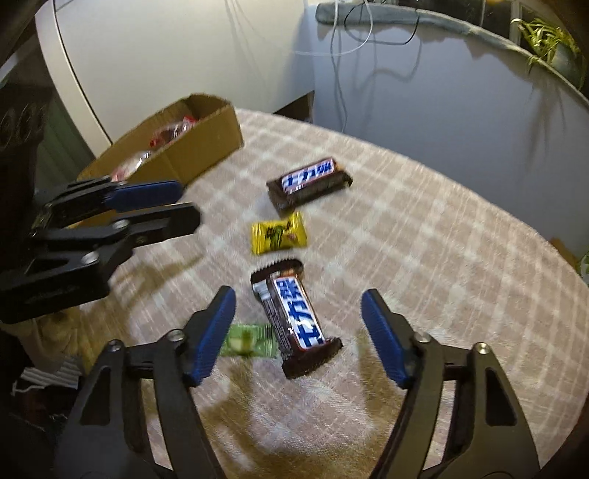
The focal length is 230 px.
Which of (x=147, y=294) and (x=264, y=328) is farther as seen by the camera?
(x=147, y=294)

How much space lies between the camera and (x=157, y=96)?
32.5 cm

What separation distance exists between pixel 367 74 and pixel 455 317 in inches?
25.83

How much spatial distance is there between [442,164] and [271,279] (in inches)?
25.95

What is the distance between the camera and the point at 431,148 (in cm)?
55.4

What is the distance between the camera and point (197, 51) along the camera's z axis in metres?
0.33

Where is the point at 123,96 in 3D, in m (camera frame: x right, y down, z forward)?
(-0.316, -0.250, 0.266)

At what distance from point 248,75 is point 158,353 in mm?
600

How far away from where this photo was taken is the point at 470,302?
136 millimetres

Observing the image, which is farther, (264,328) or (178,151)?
(178,151)

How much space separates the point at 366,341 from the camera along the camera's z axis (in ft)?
0.45

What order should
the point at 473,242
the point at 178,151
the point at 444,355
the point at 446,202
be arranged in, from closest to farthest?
the point at 444,355 → the point at 473,242 → the point at 446,202 → the point at 178,151

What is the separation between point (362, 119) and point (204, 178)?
1.960ft

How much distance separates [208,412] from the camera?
0.12 metres

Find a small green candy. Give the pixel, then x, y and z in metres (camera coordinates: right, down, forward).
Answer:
(250, 341), at (-0.031, 0.075, 0.143)

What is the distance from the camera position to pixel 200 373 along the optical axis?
0.206 ft

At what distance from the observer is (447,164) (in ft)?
1.80

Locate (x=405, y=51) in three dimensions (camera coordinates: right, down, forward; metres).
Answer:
(0.281, -0.465, 0.390)
